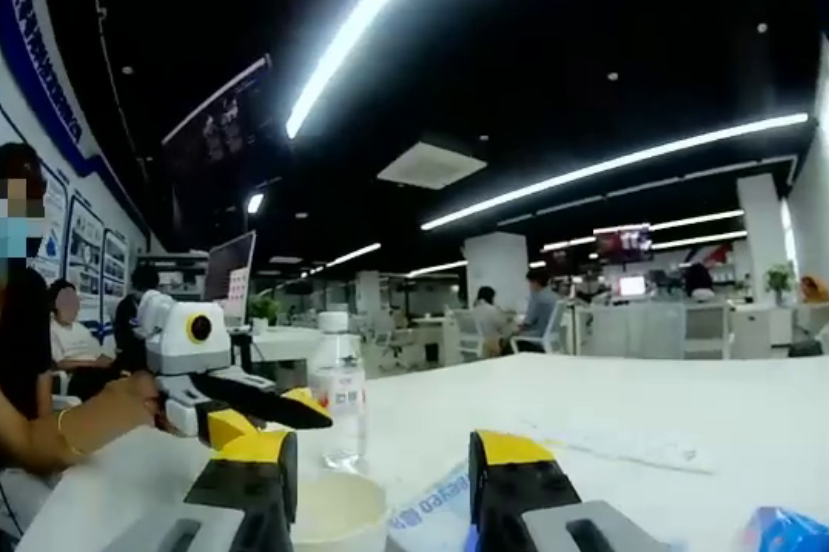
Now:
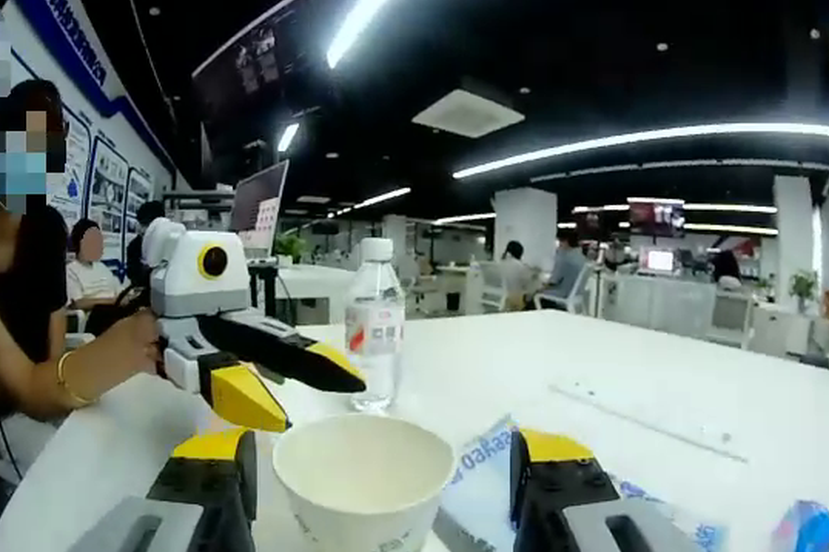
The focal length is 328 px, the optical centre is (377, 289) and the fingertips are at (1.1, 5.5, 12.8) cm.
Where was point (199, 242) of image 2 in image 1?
[187, 312]
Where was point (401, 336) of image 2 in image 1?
[363, 399]
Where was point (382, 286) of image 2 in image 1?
[342, 354]
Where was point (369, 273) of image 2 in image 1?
[329, 344]
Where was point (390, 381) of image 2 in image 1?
[356, 440]
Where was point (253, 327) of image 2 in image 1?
[237, 381]
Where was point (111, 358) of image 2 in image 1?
[111, 412]
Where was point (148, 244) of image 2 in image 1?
[143, 313]
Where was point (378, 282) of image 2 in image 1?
[338, 352]
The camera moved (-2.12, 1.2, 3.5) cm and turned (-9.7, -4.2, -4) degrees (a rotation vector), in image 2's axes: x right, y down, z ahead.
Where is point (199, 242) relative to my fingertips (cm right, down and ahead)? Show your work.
Same point in image 1: (187, 312)
Lens distortion: too large to triangulate
Estimated depth ≈ 21.4 cm
Right of the camera ≈ -13.1 cm
Down from the camera ≈ -3.4 cm
From the fingertips = (right, down, depth) − fingertips = (-13.1, -3.4, 21.4) − (1.1, 5.5, 12.8) = (-14.2, -8.9, 8.6) cm
Between the fingers? no
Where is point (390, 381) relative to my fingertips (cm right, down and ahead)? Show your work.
Same point in image 1: (356, 440)
Lens distortion: too large to triangulate
Estimated depth ≈ 33.2 cm
Right of the camera ≈ 1.4 cm
Down from the camera ≈ 9.6 cm
From the fingertips = (right, down, depth) − fingertips = (1.4, 9.6, 33.2) − (1.1, 5.5, 12.8) = (0.3, 4.1, 20.4) cm
Between the fingers? no
